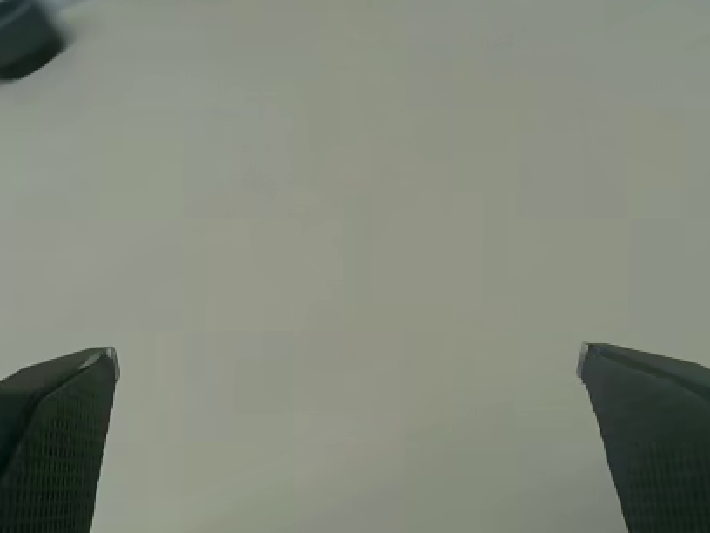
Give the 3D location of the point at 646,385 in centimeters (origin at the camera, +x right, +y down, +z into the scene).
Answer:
(3.6, 1.5, 8.8)

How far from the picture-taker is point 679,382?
0.264 ft

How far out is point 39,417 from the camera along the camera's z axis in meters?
0.070

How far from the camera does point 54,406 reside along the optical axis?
75 mm

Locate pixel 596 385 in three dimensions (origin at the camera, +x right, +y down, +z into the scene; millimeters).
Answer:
(35, 17, 102)

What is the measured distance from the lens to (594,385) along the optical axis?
0.102 meters

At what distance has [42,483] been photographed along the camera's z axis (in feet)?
0.227

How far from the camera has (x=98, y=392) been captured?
9.1 centimetres

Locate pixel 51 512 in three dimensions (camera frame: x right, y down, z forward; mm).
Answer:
(-34, 27, 72)

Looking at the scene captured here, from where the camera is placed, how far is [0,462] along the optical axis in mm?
62

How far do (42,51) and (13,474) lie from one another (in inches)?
16.78

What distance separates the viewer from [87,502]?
0.086 metres

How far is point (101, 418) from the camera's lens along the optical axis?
0.093 meters
